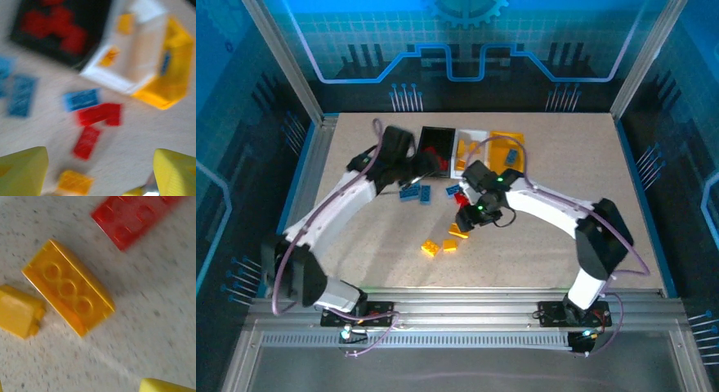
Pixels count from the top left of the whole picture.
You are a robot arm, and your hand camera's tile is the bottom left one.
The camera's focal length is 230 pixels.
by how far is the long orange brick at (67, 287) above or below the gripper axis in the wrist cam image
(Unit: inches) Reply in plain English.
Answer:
Offset is 0.6 inches up.
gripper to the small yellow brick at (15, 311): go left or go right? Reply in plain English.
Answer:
For the small yellow brick at (15, 311), it's left.
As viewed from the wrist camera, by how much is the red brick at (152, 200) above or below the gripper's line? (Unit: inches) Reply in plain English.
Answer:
Roughly 2.8 inches up.
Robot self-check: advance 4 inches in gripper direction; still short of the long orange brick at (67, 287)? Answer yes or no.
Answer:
No
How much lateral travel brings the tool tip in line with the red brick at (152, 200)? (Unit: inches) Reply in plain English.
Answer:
Roughly 1.8 inches right.
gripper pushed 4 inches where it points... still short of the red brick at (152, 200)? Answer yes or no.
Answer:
No
